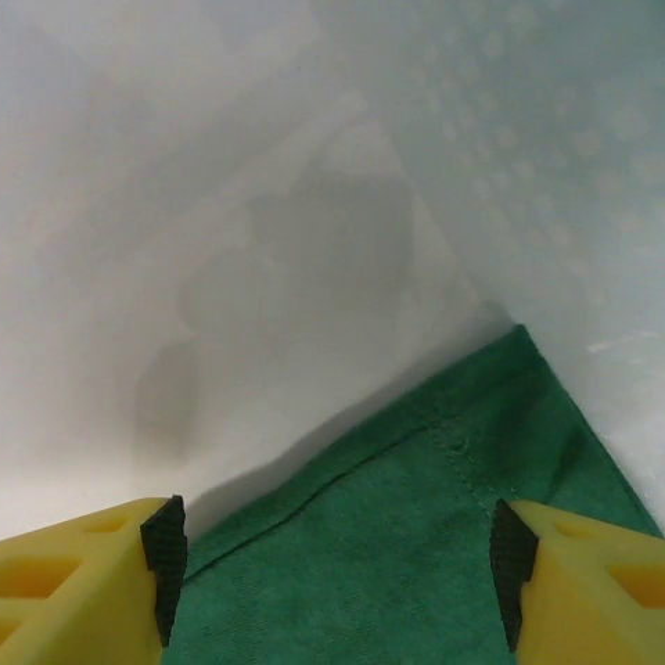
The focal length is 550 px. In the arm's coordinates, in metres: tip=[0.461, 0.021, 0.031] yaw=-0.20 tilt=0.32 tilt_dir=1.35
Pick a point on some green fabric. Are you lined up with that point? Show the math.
Green fabric: pixel (356, 564)
Going straight down, the gripper lands at: (338, 497)
Error right in the image ≈ 0.004 m
Error up in the image ≈ -0.015 m
Image right, in the arm's axes = (cos(yaw), sin(yaw)) = (cos(-0.20), sin(-0.20)) = (0.980, -0.199)
Image up, in the arm's axes = (-sin(yaw), cos(yaw)) = (0.199, 0.980)
Move = error right × image right + error up × image up = 0.004 × (0.980, -0.199) + (-0.015) × (0.199, 0.980) = (0.001, -0.015) m
Target = tip + move = (0.461, 0.021) + (0.001, -0.015) = (0.462, 0.006) m
Length of the move = √(0.001² + (-0.015)²) = 0.015 m
Lined up (within 0.02 m)? 0.015 < 0.02, so yes
